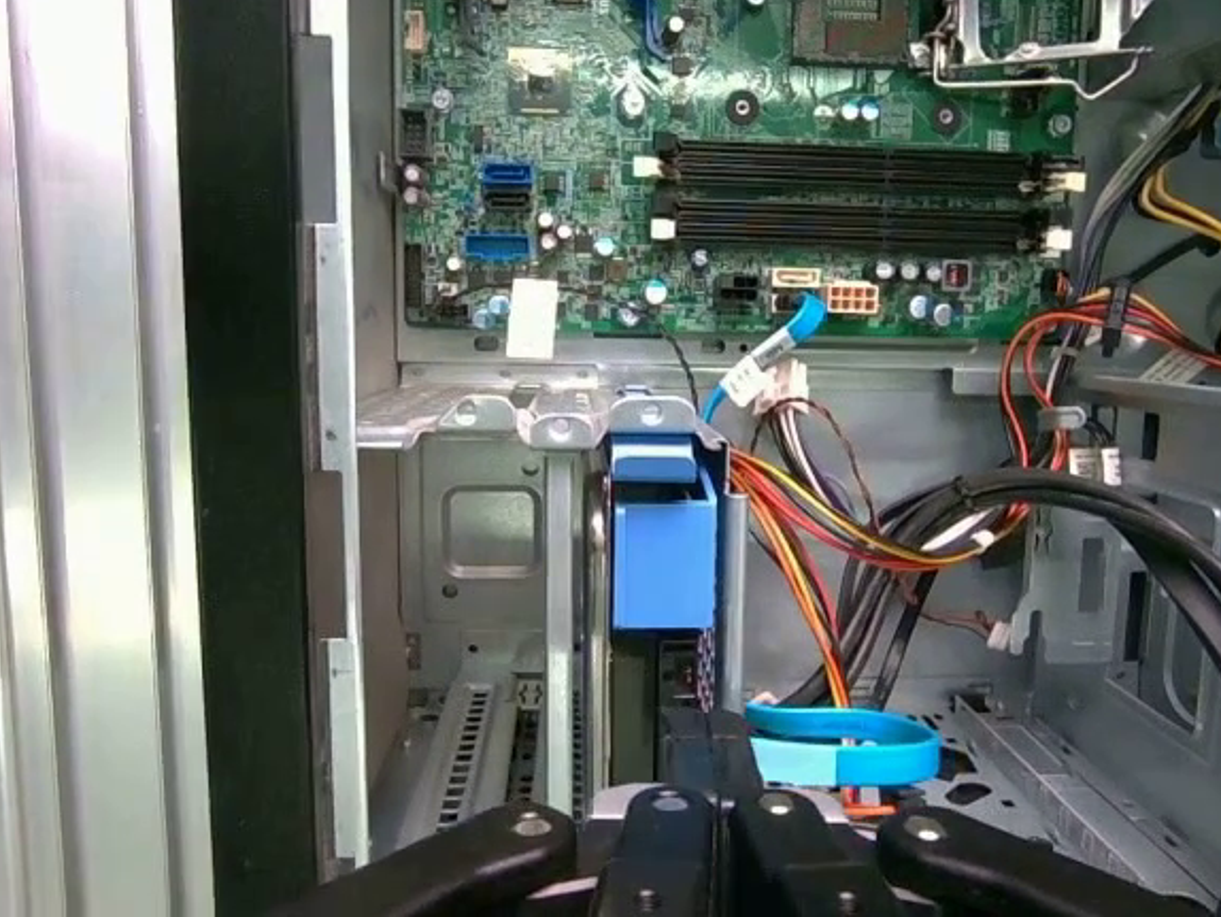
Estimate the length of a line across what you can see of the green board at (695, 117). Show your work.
True span ≈ 23.3 cm
Endpoints: (424, 117), (1071, 117)
Span in the image = 1071 - 424 = 647 px
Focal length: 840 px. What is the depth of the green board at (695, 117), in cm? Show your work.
Depth = focal length · true span / span in the image = 840 · 23.3 / 647 = 30.3 cm
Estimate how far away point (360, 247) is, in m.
0.254
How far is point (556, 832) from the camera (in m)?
0.104
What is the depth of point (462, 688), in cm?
31.2
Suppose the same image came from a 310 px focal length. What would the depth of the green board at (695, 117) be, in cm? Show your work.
Depth = focal length · true span / span in the image = 310 · 23.3 / 647 = 11.2 cm
